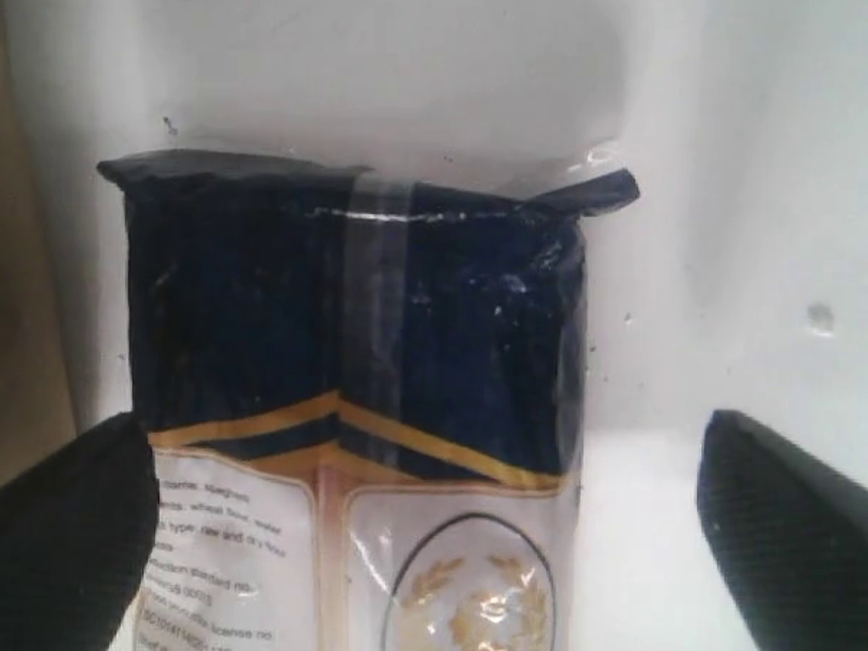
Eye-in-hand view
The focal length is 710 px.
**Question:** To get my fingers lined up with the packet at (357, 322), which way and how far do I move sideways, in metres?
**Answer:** For the packet at (357, 322): 0.011 metres to the left.

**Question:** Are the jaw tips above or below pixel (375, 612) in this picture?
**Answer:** The jaw tips appear above pixel (375, 612) in the picture.

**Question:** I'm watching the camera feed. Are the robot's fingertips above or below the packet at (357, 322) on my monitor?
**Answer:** The robot's fingertips appear below the packet at (357, 322) in the picture.

